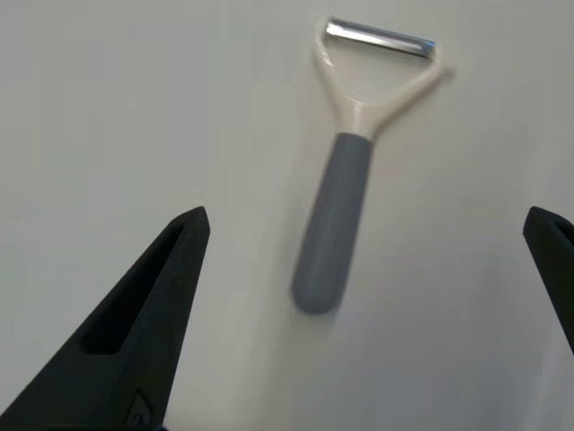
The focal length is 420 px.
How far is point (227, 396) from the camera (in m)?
0.213
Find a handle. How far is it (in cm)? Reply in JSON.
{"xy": [321, 272], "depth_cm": 18.9}
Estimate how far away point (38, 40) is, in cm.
21.7
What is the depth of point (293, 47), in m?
0.211
